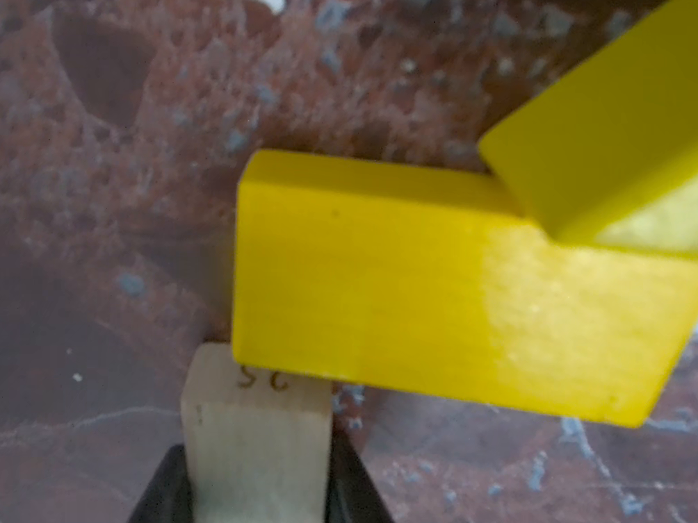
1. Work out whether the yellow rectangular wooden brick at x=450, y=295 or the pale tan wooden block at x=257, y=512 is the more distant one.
The pale tan wooden block.
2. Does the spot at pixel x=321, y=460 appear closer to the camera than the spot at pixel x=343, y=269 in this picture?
Nope.
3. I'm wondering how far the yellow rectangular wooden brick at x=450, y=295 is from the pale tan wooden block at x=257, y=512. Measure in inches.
2.1 inches.
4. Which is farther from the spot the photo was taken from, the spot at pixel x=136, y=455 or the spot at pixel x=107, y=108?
The spot at pixel x=136, y=455.
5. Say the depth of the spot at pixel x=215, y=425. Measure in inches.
3.1 inches.
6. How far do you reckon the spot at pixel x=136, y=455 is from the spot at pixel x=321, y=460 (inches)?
1.8 inches.
